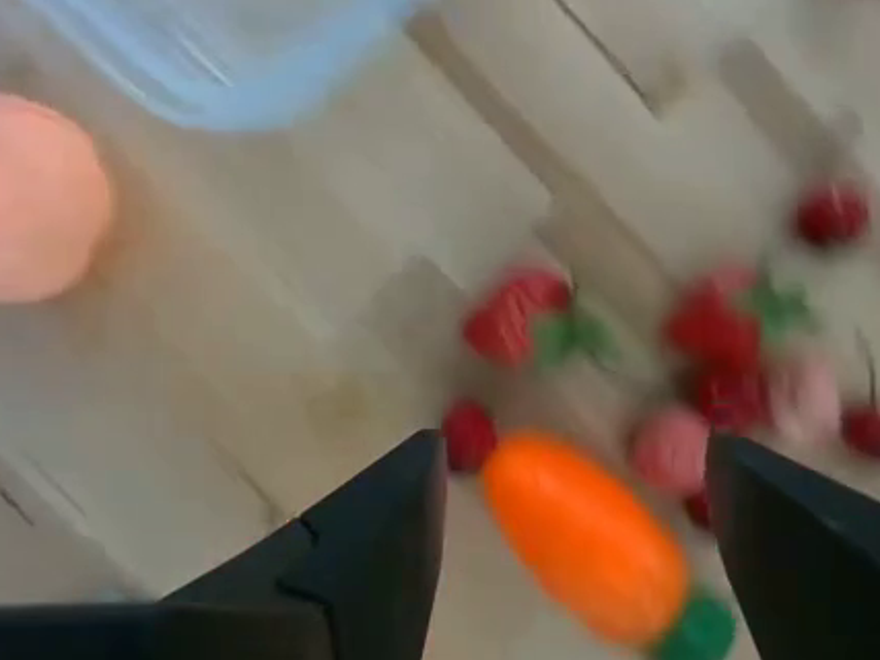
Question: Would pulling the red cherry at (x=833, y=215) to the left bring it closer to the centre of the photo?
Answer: Yes.

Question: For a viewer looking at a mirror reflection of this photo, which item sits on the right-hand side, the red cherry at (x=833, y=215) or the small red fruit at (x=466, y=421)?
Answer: The small red fruit.

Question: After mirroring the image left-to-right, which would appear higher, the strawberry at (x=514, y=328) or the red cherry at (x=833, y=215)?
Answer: The red cherry.

